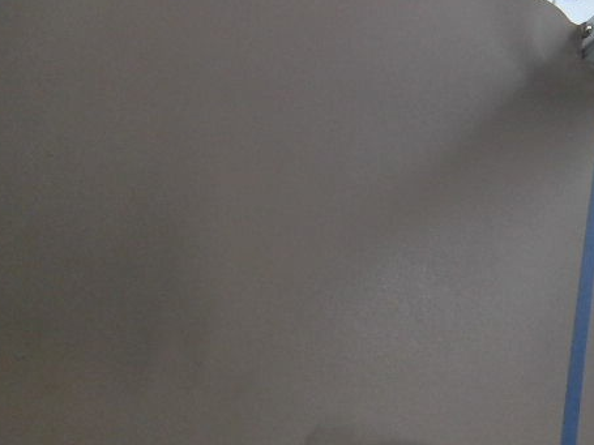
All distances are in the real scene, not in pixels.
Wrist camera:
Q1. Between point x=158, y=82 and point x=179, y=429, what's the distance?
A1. 0.168m

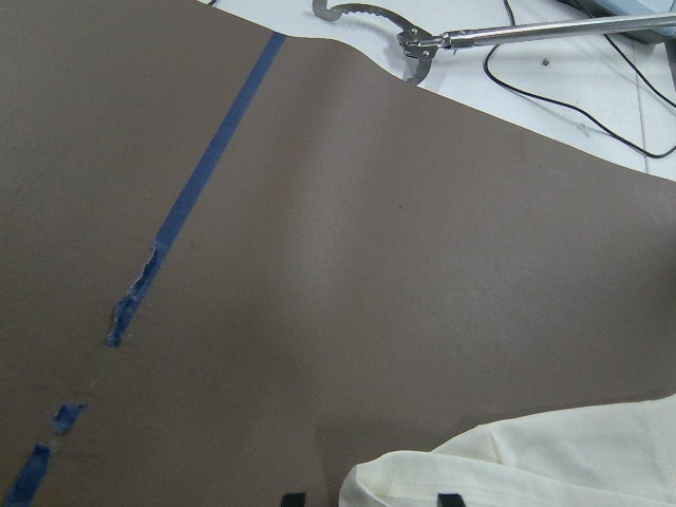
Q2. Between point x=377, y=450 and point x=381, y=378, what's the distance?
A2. 0.035m

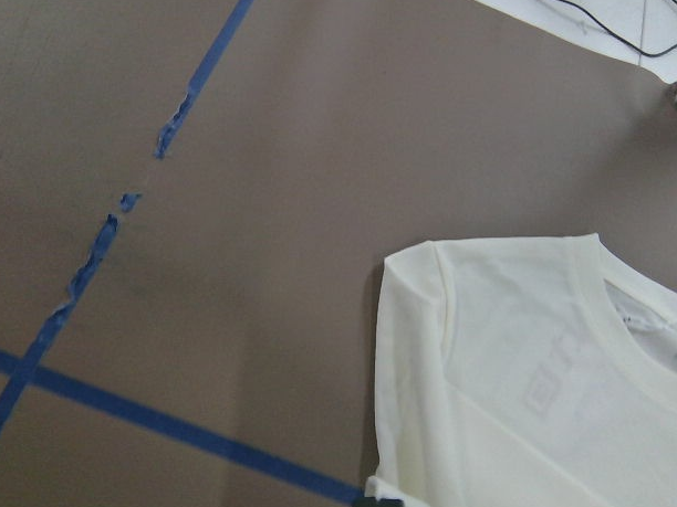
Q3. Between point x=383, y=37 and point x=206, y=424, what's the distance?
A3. 0.317m

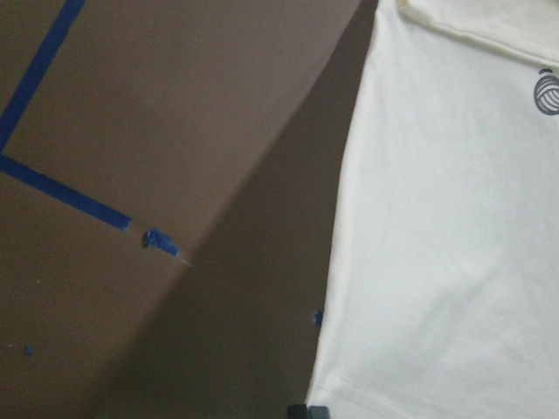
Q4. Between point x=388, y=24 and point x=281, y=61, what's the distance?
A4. 0.082m

